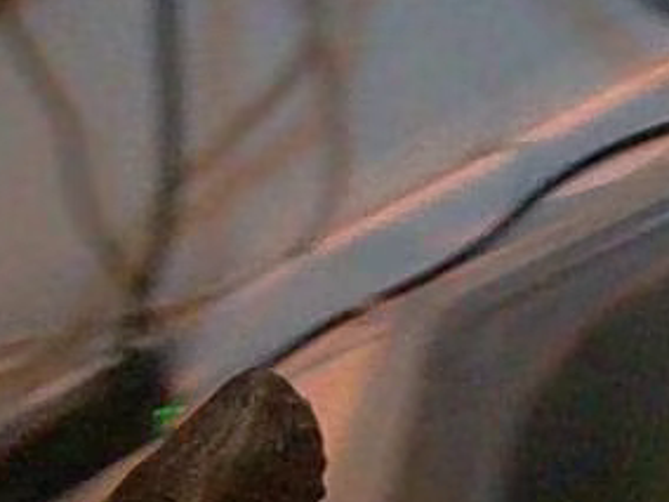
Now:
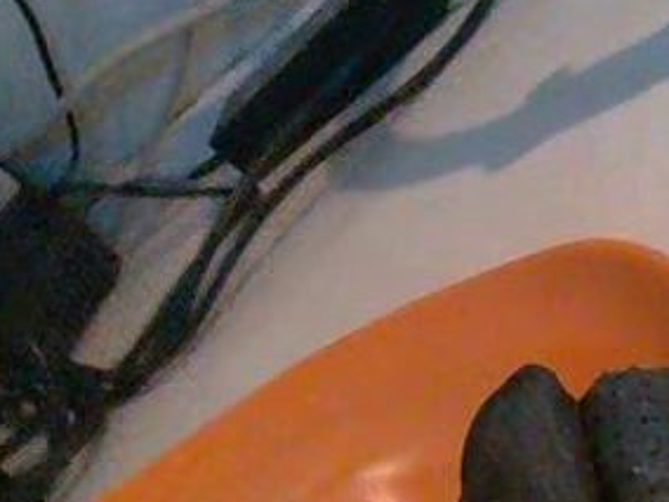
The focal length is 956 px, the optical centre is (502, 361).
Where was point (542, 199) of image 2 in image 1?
out of view
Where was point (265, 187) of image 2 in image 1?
out of view
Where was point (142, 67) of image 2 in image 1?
out of view
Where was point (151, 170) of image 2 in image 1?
out of view
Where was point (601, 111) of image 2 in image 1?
out of view
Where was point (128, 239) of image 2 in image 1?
out of view
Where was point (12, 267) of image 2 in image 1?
out of view
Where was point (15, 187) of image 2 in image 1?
out of view
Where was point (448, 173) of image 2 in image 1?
out of view
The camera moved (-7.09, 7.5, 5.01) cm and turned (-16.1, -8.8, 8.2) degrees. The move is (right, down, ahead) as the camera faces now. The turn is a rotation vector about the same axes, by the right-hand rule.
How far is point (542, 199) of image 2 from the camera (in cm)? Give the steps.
Match in image 1: out of view, so can't triangulate
Depth by eye ≈ 25.0 cm
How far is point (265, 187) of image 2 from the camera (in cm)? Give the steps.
Match in image 1: out of view, so can't triangulate
Depth by eye ≈ 41.6 cm
